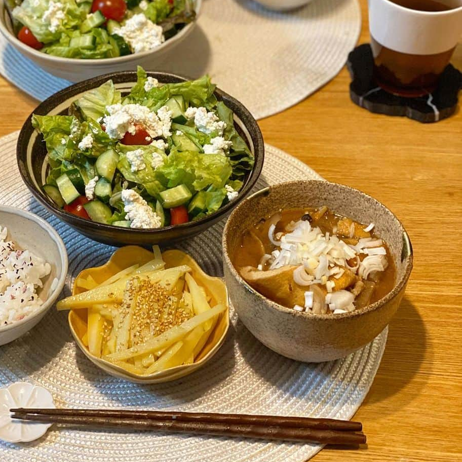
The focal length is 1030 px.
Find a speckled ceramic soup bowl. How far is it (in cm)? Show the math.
Location: (310, 325)
Edge pixels: (310, 361), (319, 182)
Size in the image = √((319 - 310)² + (361 - 182)²) = 179 px
Physical size ≈ 11.7 cm
Depth = focal length · physical size / size in the image = 1030 · 11.7 / 179 = 67.3 cm
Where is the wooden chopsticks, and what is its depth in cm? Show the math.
Location: (204, 424)
Edge pixels: (10, 410), (362, 435)
Size in the image = √((362 - 10)² + (435 - 410)²) = 353 px
Physical size ≈ 23.0 cm
Depth = focal length · physical size / size in the image = 1030 · 23.0 / 353 = 67.1 cm
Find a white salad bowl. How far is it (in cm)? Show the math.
Location: (93, 66)
Edge pixels: (3, 33), (198, 14)
Size in the image = √((198 - 3)² + (33 - 14)²) = 196 px
Physical size ≈ 16.9 cm
Depth = focal length · physical size / size in the image = 1030 · 16.9 / 196 = 88.8 cm
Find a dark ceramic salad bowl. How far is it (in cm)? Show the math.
Location: (111, 232)
Edge pixels: (16, 156), (259, 172)
Size in the image = √((259 - 16)² + (172 - 156)²) = 244 px
Physical size ≈ 18.1 cm
Depth = focal length · physical size / size in the image = 1030 · 18.1 / 244 = 76.4 cm
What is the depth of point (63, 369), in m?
0.707
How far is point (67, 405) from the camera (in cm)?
68.7
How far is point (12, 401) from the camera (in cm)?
68.3
